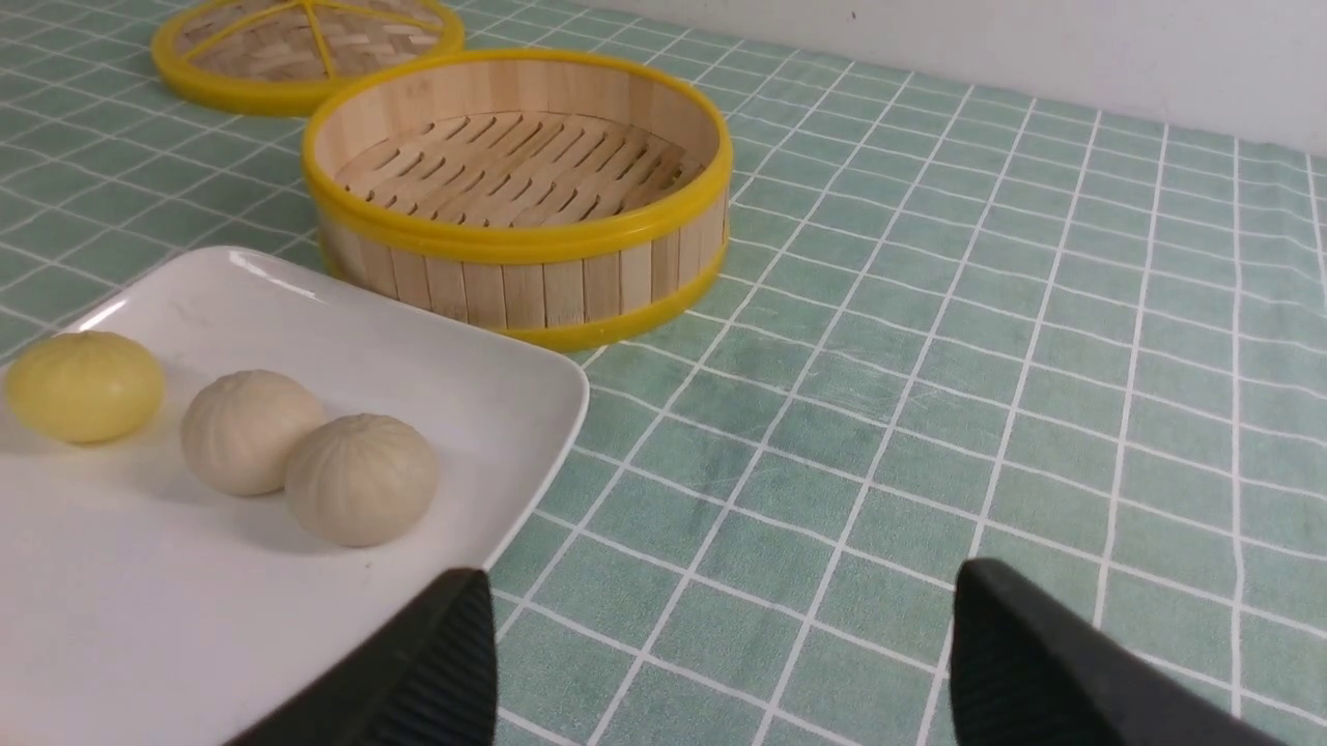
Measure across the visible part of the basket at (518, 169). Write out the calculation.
Actual size ≈ 20.6 cm
Edge pixels: (308, 184), (727, 211)
Apparent size = sqrt((727 - 308)^2 + (211 - 184)^2) = 420 px
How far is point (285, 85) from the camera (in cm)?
64.5
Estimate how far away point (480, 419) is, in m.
0.411
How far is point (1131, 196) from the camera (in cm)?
61.4
